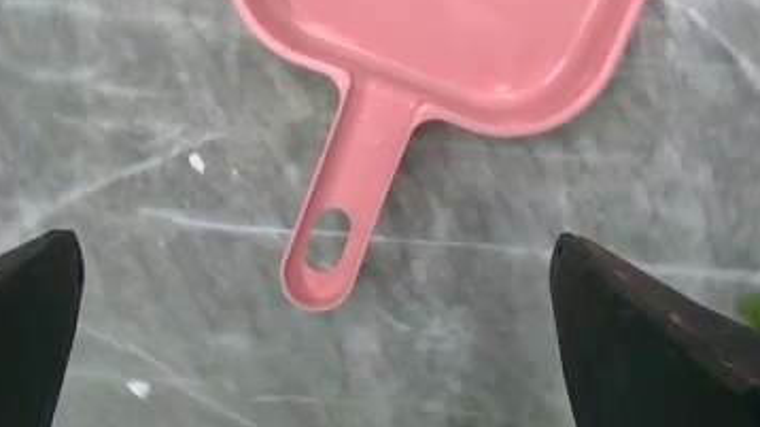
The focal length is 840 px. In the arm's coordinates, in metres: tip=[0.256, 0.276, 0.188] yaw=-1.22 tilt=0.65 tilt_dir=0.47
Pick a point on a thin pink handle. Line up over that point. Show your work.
Thin pink handle: at (374, 124)
Going straight down, the gripper lands at: (367, 111)
Error right in the picture: about 0.003 m
Error up in the picture: about -0.004 m
Picture right, in the arm's axes = (cos(yaw), sin(yaw)) = (cos(-1.22), sin(-1.22)) = (0.344, -0.939)
Picture up, in the arm's axes = (-sin(yaw), cos(yaw)) = (0.939, 0.344)
Move = error right * picture right + error up * picture up = 0.003 * (0.344, -0.939) + (-0.004) * (0.939, 0.344) = (-0.003, -0.004) m
New position = tip + move = (0.256, 0.276) + (-0.003, -0.004) = (0.253, 0.272) m
Distance to move = sqrt((-0.003)^2 + (-0.004)^2) = 0.005 m
Lined up before the move (within 0.02 m)? 0.005 < 0.02, so yes
